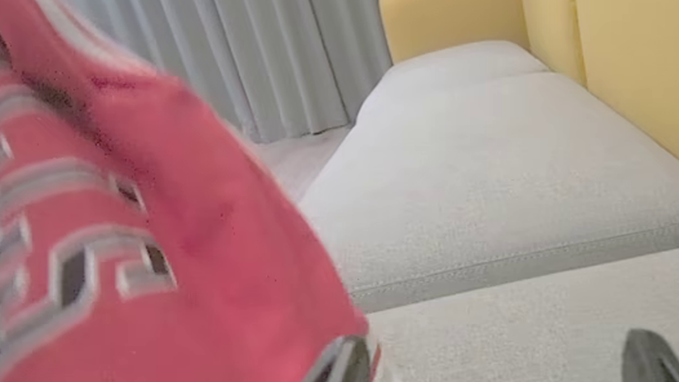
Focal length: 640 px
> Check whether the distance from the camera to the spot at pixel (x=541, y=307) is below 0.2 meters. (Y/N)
N
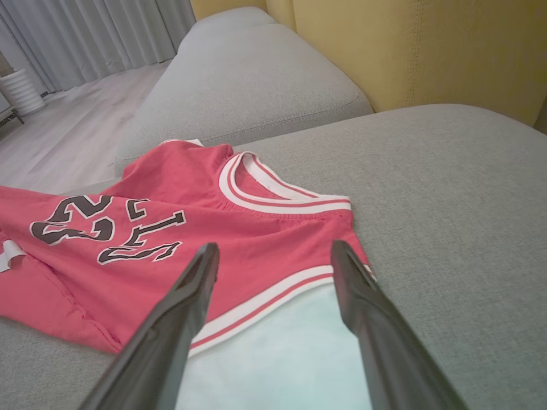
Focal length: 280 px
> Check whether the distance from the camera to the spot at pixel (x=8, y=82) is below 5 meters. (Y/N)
Y
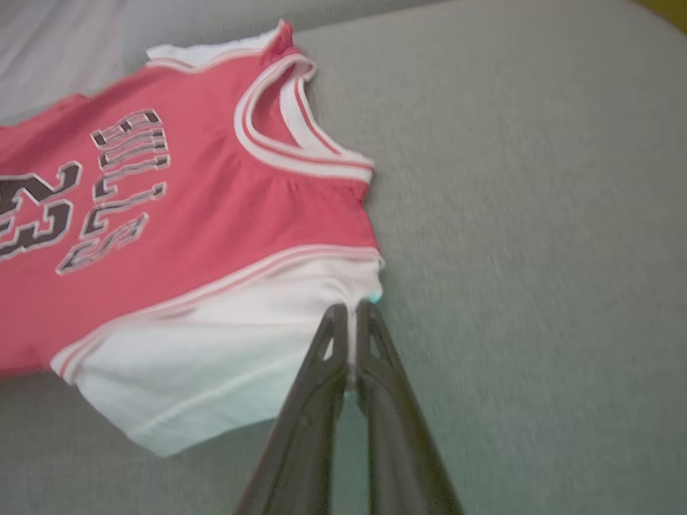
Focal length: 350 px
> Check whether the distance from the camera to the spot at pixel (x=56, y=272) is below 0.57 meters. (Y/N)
Y
